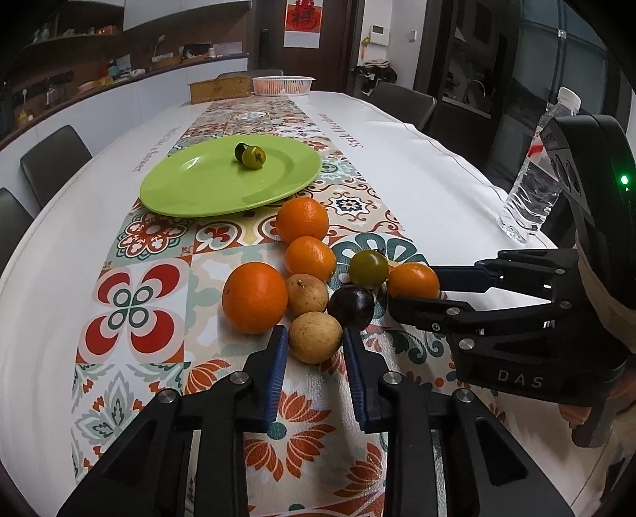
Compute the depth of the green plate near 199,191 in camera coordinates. I'd say 23.9cm.
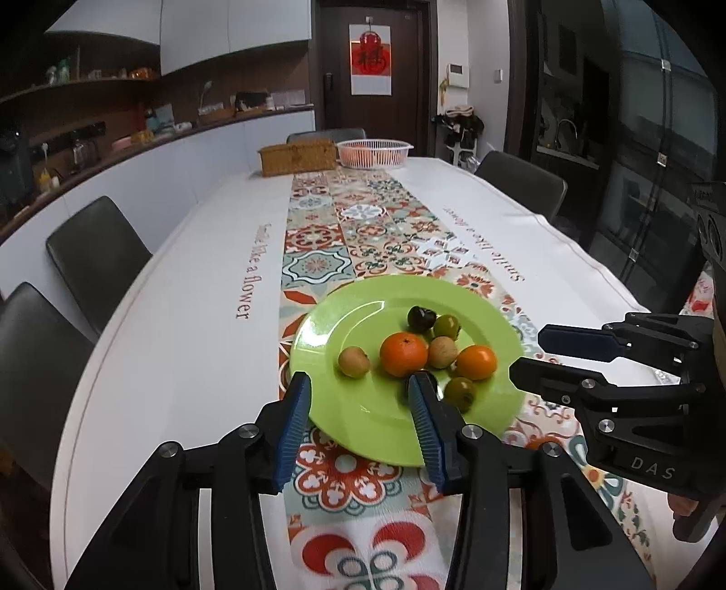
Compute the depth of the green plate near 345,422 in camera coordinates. I'd say 19.7cm.
